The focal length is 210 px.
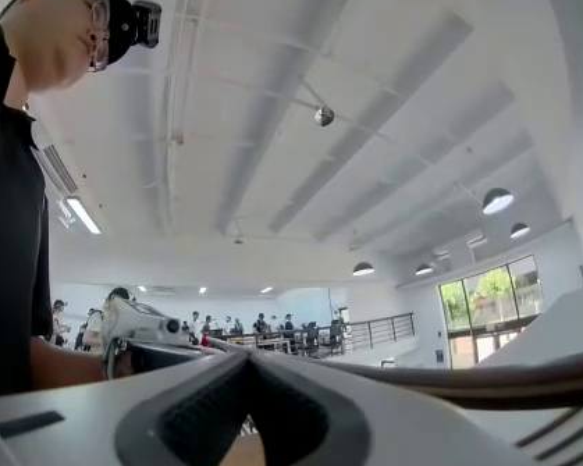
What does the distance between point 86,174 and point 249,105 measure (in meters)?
2.671

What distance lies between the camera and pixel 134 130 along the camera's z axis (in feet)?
6.641

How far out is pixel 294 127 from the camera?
2.905m

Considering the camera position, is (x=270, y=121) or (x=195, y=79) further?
(x=270, y=121)

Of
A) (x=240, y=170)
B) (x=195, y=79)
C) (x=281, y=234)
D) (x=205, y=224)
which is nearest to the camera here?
(x=195, y=79)

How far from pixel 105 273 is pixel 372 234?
6.838 metres

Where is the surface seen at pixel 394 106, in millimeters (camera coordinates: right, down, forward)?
(1467, -1763, 2648)

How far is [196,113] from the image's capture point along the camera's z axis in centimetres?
223.7

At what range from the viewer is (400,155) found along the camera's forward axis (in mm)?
3585

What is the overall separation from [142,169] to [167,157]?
597mm

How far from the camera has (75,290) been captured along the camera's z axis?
11.251 ft

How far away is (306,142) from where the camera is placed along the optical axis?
10.524ft

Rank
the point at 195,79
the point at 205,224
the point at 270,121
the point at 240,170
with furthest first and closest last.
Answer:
the point at 205,224 > the point at 240,170 > the point at 270,121 > the point at 195,79

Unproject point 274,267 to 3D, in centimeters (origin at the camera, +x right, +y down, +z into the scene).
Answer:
(-42.6, 90.3, 536.5)

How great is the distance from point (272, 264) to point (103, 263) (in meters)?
4.050

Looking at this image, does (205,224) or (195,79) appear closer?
(195,79)

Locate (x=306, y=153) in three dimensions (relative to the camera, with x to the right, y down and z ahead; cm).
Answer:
(27.3, -132.2, 344.2)

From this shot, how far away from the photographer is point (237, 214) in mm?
4520

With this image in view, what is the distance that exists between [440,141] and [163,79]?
417.8cm

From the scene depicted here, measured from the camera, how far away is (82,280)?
120.37 inches

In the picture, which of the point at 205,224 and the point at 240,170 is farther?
the point at 205,224

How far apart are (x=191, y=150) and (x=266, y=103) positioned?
4.039 feet

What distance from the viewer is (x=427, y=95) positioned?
2505mm
